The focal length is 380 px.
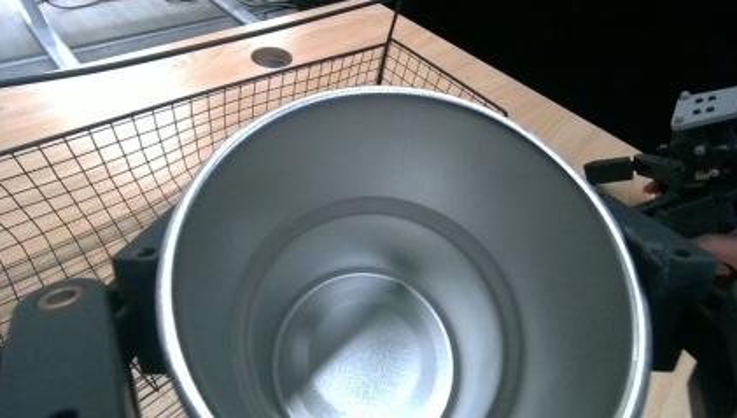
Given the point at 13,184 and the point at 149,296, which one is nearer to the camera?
the point at 149,296

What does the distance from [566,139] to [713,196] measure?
19.3 cm

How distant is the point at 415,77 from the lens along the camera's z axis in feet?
1.558

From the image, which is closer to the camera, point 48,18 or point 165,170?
point 165,170

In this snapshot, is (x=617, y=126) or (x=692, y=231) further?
(x=617, y=126)

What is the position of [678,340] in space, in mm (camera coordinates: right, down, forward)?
(57, 24, 69)

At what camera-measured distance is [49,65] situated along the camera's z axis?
139.1 centimetres

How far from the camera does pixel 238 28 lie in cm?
49.3

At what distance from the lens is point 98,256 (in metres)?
0.263

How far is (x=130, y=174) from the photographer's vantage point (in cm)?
31.5

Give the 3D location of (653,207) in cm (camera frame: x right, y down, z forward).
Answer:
(21.9, -0.1, 28.9)

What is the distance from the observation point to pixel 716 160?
256mm

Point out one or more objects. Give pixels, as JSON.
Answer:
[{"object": "black wire basket", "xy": [77, 174]}, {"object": "shiny metal cup", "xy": [401, 261]}]

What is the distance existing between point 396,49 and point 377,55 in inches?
1.37

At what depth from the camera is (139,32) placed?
63.72 inches

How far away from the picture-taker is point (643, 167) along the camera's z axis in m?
0.351

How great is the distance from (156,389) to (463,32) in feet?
2.989

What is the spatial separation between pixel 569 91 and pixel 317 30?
0.564 meters
